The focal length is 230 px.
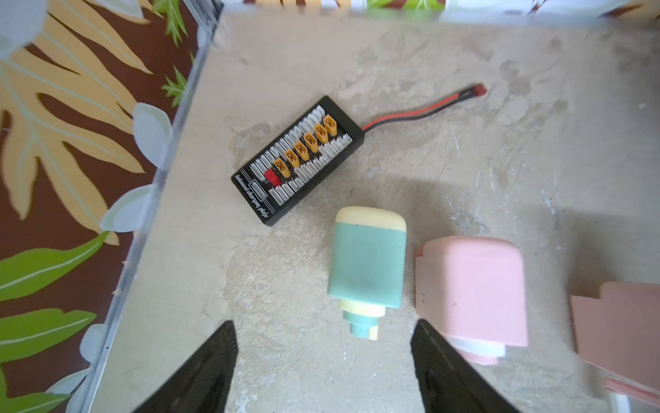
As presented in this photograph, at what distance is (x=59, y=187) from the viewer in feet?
0.743

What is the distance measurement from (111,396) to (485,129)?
18.61 inches

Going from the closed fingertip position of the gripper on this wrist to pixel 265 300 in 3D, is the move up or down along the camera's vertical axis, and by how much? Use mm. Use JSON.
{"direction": "down", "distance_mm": 44}

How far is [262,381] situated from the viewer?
222 mm

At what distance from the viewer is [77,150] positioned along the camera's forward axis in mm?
237

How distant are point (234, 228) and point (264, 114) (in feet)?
0.449

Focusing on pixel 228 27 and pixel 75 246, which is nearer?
pixel 75 246

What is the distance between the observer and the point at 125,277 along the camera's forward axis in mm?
301

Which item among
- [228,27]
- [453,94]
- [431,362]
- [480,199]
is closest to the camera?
[431,362]

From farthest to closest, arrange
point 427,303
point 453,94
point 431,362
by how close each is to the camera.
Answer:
1. point 453,94
2. point 427,303
3. point 431,362

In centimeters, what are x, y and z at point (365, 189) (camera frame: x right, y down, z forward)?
(4.2, -1.4, 25.7)

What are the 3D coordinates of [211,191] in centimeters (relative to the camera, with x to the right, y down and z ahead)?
(-13.8, -1.3, 27.4)

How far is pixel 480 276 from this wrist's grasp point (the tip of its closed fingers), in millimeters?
116

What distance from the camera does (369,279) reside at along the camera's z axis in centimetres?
16.0

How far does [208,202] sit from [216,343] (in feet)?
0.730

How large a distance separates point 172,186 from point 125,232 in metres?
0.093

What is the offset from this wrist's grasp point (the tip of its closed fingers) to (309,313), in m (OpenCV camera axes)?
(-0.018, 0.054, 0.137)

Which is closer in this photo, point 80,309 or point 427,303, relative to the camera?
point 427,303

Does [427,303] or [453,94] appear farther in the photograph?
[453,94]

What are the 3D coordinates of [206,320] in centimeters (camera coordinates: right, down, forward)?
(-12.6, 11.5, 24.0)

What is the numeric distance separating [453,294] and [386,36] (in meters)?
0.302

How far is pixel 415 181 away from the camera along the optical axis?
0.254 metres

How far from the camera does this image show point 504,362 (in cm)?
20.7

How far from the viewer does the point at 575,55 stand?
27.1cm

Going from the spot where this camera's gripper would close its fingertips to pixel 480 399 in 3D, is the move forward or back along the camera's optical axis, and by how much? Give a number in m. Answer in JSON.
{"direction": "back", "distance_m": 0.039}

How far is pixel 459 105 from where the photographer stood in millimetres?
270

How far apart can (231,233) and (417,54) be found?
0.306m
